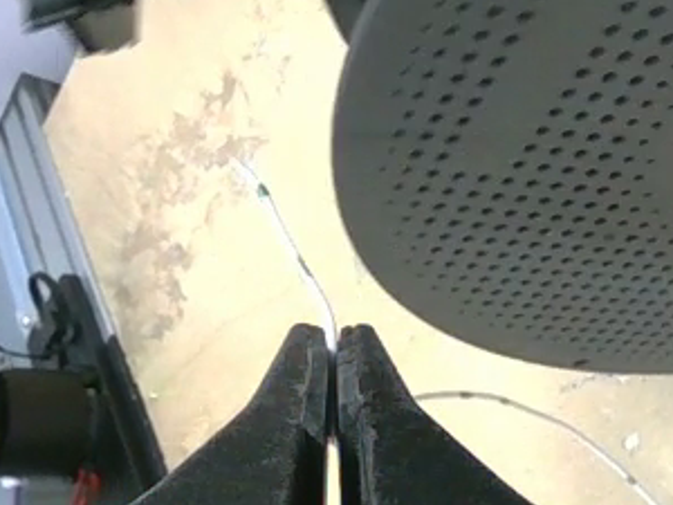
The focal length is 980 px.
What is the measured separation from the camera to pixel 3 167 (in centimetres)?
75.4

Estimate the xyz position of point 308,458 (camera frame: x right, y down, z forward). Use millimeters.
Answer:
(-3, 20, 93)

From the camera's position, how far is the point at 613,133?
0.16 m

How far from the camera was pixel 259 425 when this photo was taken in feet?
0.34

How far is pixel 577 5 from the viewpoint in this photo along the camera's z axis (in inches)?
5.39

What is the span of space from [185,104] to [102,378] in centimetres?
16.8

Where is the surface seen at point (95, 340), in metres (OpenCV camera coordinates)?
(-0.147, 0.053, 0.595)

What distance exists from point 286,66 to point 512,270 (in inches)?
12.86

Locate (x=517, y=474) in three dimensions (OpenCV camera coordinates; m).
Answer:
(0.065, 0.080, 0.352)

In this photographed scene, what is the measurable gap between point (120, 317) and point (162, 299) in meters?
0.05

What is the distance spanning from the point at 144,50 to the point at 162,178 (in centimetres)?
9.3

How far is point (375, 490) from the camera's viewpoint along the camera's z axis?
84mm

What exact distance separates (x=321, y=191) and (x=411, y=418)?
35.8 centimetres

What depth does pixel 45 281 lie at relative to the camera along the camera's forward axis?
0.63 meters

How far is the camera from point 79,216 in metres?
0.65

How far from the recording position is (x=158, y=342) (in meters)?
0.55

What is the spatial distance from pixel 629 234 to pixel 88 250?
0.50 meters

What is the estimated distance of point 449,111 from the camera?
5.97 inches
